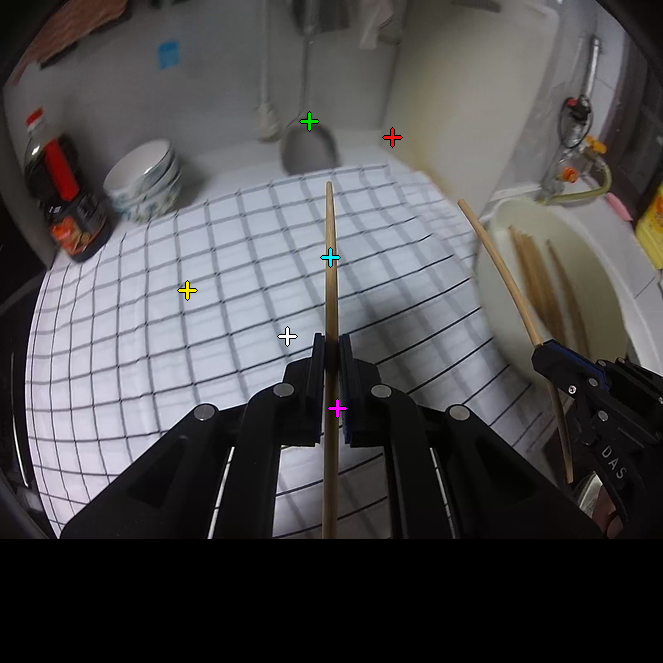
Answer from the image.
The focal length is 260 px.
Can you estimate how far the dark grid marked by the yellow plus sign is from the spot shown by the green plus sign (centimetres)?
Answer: Approximately 31 cm.
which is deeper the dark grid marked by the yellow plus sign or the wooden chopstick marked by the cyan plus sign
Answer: The dark grid lies farther out.
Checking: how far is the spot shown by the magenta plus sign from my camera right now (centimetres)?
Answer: 11 cm from the camera.
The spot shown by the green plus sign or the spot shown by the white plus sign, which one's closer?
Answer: The spot shown by the white plus sign, I think.
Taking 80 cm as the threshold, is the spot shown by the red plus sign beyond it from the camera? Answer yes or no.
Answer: no
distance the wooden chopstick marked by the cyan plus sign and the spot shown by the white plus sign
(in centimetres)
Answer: Roughly 11 cm in a straight line.
